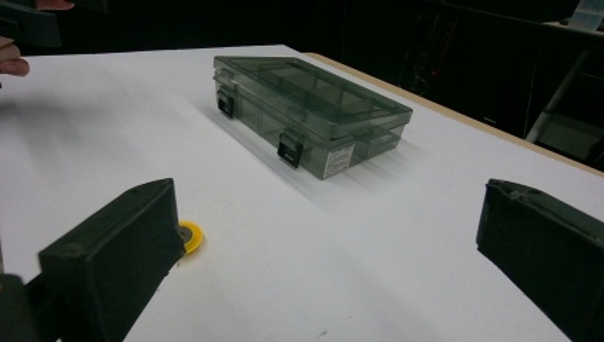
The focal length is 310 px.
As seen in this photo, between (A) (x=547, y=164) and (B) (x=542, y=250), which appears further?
(A) (x=547, y=164)

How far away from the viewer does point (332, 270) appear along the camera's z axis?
0.667 feet

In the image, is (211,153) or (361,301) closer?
(361,301)

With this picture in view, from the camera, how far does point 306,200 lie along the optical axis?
0.845 ft

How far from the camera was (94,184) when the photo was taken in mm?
238

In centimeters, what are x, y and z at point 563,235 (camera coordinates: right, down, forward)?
(5.7, 1.4, 6.6)

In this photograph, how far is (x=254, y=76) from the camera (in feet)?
1.06

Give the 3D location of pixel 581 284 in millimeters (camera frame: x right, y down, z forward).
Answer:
(58, 23, 64)

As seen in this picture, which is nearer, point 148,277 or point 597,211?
point 148,277

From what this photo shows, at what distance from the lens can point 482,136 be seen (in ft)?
1.36

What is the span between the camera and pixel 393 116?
30.5 cm

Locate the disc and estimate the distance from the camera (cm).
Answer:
(190, 237), 20.0 cm

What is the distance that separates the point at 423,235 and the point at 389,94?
1.059 feet

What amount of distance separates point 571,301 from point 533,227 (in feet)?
0.05

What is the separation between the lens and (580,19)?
97.6 cm

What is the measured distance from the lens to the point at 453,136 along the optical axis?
0.40 metres

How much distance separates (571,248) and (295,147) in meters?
0.23

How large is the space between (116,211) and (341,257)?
168 mm
